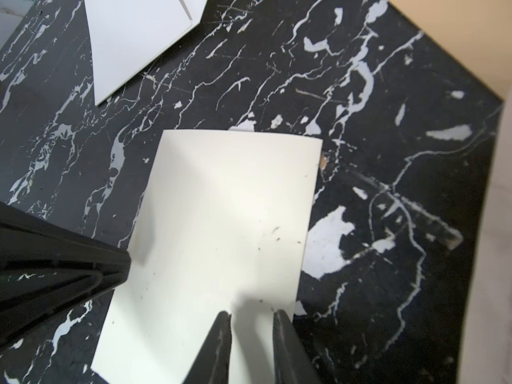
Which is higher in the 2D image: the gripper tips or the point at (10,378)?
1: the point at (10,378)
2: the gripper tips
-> 2
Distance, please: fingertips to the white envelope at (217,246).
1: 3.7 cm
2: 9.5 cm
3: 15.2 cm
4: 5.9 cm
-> 1
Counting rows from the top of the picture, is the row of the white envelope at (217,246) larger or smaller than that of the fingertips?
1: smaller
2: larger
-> 1
